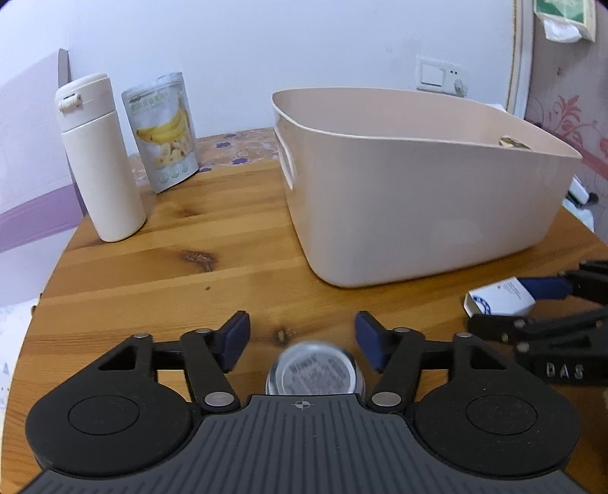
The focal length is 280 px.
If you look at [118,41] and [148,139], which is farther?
[118,41]

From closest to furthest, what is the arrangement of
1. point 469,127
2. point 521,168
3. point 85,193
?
1. point 521,168
2. point 85,193
3. point 469,127

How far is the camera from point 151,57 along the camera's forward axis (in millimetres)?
401

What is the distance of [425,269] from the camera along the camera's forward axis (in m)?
0.20

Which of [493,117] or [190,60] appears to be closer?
[493,117]

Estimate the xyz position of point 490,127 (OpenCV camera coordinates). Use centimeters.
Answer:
(25.3, -16.3, 29.5)

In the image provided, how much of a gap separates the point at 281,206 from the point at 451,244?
0.600 feet

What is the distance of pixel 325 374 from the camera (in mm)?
119

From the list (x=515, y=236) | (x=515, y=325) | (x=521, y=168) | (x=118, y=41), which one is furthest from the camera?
(x=118, y=41)

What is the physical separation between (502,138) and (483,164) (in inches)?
9.23

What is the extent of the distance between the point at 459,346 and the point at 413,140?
0.308ft

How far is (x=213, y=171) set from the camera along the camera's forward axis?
1.280 feet

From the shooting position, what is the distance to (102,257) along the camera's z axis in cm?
24.5

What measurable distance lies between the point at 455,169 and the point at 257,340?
15.9 cm

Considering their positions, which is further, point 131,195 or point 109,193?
point 131,195

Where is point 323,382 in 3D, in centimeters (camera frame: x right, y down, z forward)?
(0.9, 6.0, 11.7)

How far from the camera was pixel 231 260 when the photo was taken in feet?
0.78

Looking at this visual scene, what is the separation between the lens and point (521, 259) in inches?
8.83

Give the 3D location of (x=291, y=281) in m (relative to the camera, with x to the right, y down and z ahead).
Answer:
(-0.009, 0.025, 0.218)

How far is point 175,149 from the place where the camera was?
0.34 m

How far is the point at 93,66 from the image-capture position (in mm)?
362

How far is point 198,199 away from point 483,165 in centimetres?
29.9

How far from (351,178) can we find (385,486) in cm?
12.9
